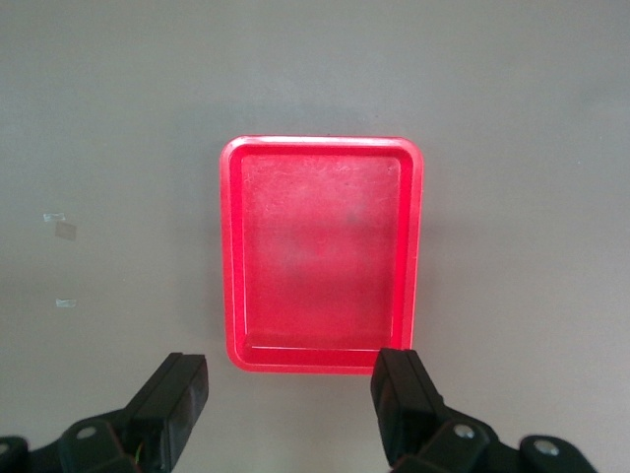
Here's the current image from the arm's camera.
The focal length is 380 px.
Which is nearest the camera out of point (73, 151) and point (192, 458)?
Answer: point (73, 151)
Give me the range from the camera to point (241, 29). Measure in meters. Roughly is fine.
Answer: 0.49 m
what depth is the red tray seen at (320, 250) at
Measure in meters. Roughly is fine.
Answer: 0.54 m
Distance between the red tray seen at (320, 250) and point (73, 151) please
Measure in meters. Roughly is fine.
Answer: 0.37 m
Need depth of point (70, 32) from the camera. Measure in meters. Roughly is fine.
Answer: 0.50 m
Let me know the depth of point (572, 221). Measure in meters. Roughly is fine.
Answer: 0.53 m
